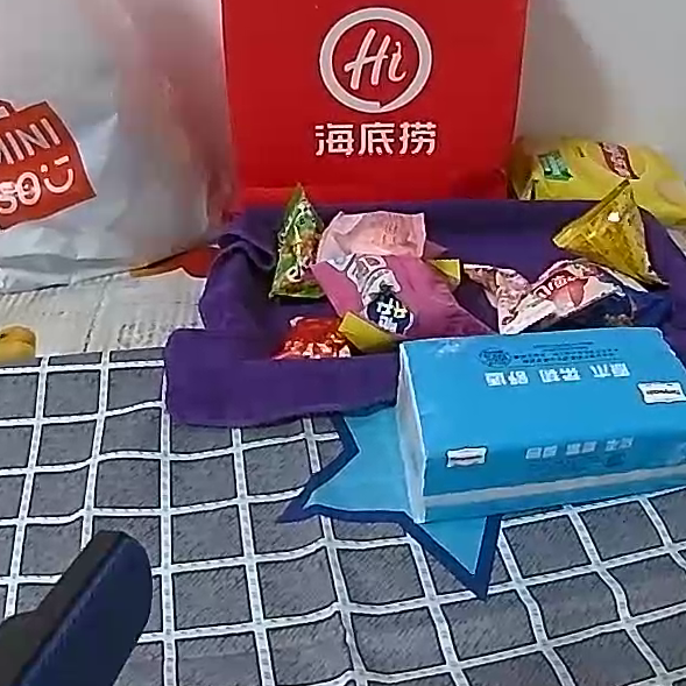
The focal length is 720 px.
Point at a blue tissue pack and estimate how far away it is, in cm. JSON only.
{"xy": [531, 419], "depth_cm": 34.5}
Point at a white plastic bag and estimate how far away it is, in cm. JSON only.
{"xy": [14, 93], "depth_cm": 41.2}
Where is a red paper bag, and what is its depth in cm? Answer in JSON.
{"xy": [376, 25], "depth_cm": 49.2}
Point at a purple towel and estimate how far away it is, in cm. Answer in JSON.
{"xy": [220, 372], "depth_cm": 39.4}
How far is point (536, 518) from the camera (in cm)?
36.7
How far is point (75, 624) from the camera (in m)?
0.08
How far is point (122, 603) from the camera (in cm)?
9.5
